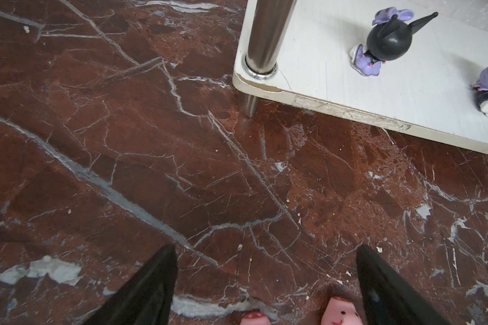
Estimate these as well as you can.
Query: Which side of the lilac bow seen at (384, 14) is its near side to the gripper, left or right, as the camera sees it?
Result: left
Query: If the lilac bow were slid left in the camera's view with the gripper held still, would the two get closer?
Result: yes
